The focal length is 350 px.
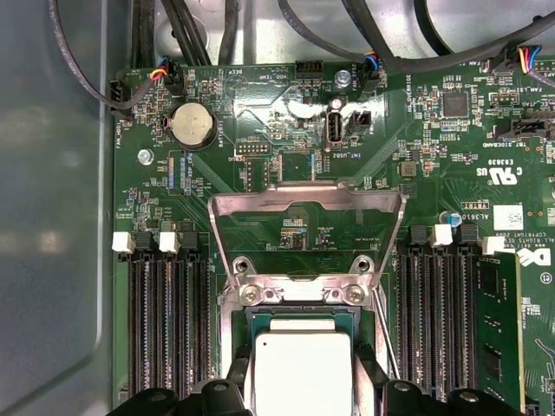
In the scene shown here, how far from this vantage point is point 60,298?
0.131m

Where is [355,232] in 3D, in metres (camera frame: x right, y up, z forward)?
(0.037, -0.009, 0.159)

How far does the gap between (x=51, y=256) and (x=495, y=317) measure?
17.3 centimetres

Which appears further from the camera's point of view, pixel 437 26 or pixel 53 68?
pixel 437 26

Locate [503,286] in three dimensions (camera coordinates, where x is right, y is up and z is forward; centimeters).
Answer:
(8.7, -2.8, 13.0)

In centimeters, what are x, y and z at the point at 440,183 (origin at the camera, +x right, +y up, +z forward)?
(7.6, 1.4, 15.8)

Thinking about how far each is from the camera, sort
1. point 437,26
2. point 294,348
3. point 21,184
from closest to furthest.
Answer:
point 21,184 → point 294,348 → point 437,26

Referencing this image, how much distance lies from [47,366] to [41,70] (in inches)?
4.22

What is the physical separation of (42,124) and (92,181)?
0.117 feet

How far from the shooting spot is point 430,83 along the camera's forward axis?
15.9 centimetres

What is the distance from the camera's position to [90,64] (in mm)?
152

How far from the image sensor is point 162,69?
145 mm

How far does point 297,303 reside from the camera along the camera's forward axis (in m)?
0.153

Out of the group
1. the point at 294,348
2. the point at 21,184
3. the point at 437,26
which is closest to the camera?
the point at 21,184

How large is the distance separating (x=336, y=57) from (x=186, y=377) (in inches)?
6.74

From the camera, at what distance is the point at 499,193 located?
156 mm

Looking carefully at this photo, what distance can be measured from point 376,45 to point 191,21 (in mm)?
101

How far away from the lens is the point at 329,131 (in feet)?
0.491

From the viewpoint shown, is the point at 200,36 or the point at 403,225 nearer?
the point at 403,225

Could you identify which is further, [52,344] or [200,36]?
[200,36]

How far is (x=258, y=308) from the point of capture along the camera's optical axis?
0.154m

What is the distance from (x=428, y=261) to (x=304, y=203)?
6.1 centimetres

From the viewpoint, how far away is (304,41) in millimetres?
177
